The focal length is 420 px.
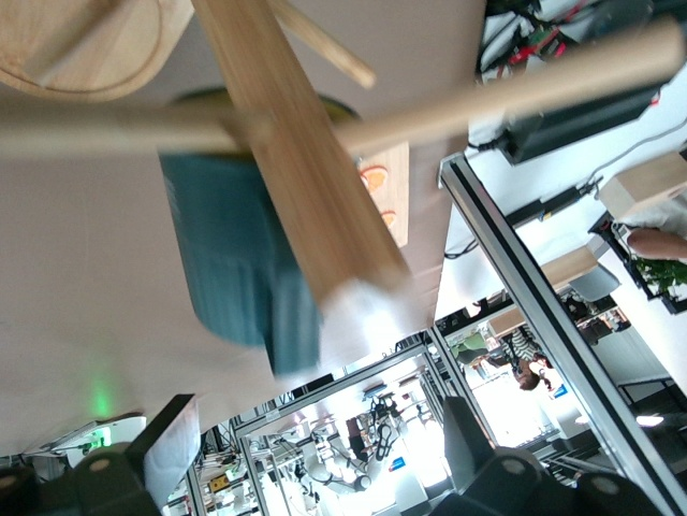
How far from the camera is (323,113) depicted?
0.372 feet

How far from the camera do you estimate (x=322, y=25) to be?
1.183ft

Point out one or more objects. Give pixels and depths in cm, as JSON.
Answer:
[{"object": "blurred teal cup", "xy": [231, 253], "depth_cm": 13.7}, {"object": "post", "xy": [295, 161], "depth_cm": 10.6}]

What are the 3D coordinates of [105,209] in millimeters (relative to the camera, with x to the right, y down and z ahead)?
(-258, -57, 443)

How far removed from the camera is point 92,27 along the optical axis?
0.281m

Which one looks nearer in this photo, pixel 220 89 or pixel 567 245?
pixel 220 89

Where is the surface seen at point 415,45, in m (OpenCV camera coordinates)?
(0.071, -0.222, 0.424)

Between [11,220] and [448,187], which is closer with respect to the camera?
[11,220]

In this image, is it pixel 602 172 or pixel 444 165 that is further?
pixel 602 172

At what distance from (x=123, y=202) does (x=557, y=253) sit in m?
1.597

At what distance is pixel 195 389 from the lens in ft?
3.882

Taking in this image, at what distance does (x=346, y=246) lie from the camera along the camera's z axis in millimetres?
96

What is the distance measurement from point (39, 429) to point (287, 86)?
1.156 m

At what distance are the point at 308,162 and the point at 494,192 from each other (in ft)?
2.692

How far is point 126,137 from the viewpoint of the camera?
0.271ft

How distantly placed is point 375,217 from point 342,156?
1.9cm

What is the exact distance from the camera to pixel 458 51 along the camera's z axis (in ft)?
1.492

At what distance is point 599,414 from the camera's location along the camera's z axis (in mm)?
496
